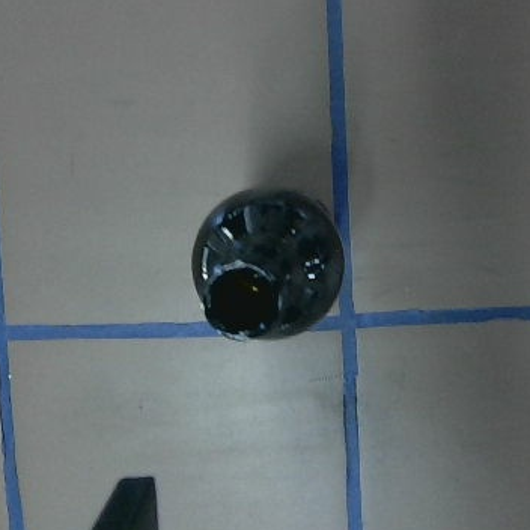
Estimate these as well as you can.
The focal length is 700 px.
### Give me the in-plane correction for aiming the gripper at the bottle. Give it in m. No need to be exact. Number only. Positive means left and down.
+0.03, -0.04

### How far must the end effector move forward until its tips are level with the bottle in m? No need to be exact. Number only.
0.11

